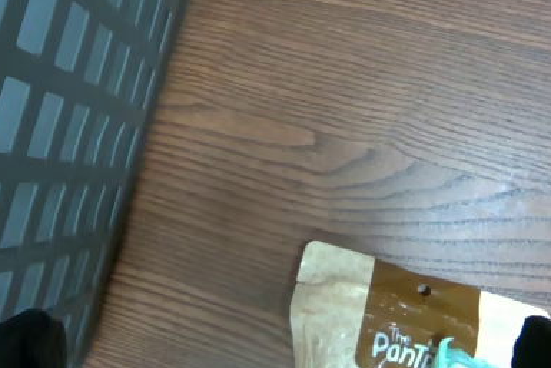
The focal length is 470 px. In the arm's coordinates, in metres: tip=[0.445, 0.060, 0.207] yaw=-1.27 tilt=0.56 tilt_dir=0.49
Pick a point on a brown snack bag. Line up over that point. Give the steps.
Brown snack bag: pixel (375, 314)
Going straight down, the gripper lands at: (318, 257)
Error right in the image ≈ 0.035 m
Error up in the image ≈ -0.032 m
Image right, in the arm's axes = (cos(yaw), sin(yaw)) = (cos(-1.27), sin(-1.27)) = (0.296, -0.955)
Image up, in the arm's axes = (-sin(yaw), cos(yaw)) = (0.955, 0.296)
Move = error right × image right + error up × image up = 0.035 × (0.296, -0.955) + (-0.032) × (0.955, 0.296) = (-0.020, -0.043) m
New position = tip + move = (0.445, 0.060) + (-0.020, -0.043) = (0.425, 0.017) m
Distance to move = √((-0.020)² + (-0.043)²) = 0.047 m
Lined up before moving (within 0.02 m)? 0.047 ≥ 0.02, so no
